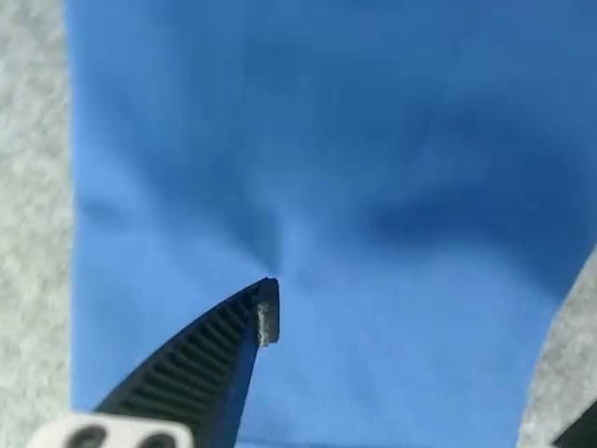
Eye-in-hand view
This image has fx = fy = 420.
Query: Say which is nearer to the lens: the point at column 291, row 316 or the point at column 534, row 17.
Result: the point at column 534, row 17
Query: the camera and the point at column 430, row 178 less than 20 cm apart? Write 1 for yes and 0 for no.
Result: 1
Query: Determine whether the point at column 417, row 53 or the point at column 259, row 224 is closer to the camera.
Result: the point at column 417, row 53
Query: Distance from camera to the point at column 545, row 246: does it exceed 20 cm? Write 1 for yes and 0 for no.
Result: 0
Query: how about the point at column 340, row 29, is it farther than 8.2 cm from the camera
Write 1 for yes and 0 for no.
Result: 1
